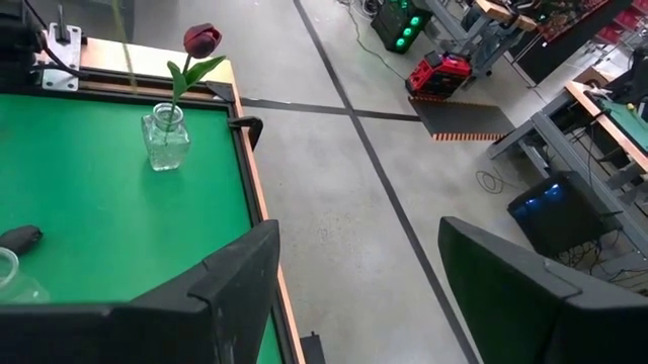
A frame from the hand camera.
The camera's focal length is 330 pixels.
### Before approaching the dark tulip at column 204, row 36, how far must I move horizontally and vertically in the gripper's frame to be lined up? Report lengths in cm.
left 15.3 and up 7.9

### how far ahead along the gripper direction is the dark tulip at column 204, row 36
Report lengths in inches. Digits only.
13.1

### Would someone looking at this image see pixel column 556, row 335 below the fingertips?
yes

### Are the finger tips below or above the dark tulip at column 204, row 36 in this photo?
below

